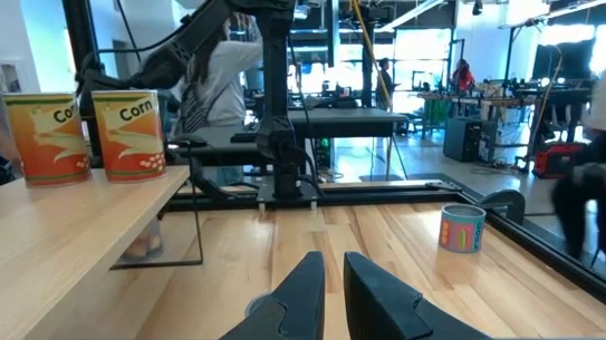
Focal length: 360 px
Prompt: the 3d offset from hand to the can at pixel column 125, row 107 in hand frame
A: right by 20 cm / up by 2 cm / forward by 30 cm
B: left by 20 cm / up by 2 cm / forward by 30 cm
Response: B

